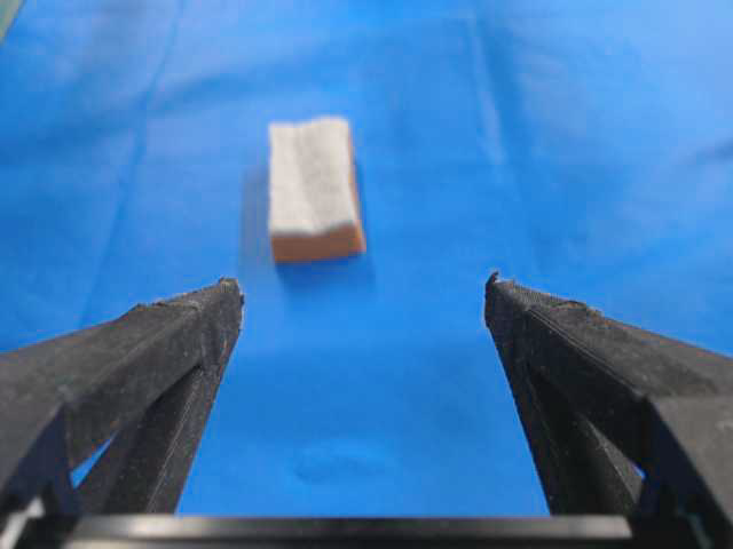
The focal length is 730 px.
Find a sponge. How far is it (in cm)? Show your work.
Position in the image: (314, 197)
Endpoints: (269, 195), (356, 184)
Size in the image = sqrt((356 - 269)^2 + (195 - 184)^2) = 88 px
Physical size ≈ 5.6 cm
Depth = focal length * physical size / size in the image = 730 * 5.6 / 88 = 46.5 cm
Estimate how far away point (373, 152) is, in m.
0.526
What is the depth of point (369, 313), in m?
0.427
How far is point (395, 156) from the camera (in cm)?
52.1
